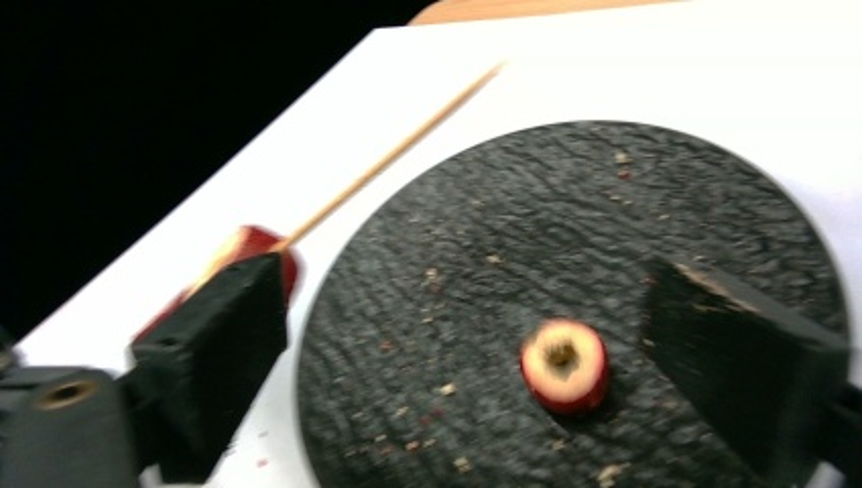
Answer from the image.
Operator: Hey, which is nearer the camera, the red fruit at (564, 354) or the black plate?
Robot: the red fruit
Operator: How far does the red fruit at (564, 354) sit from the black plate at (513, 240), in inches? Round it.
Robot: 3 inches
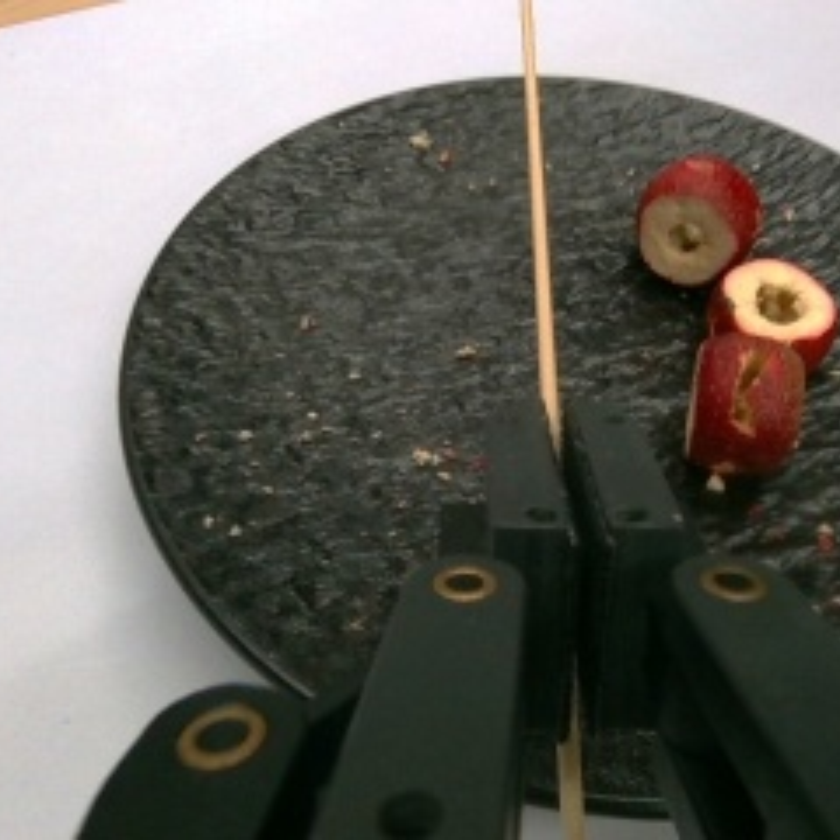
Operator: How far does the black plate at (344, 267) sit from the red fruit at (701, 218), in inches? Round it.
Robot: 4 inches
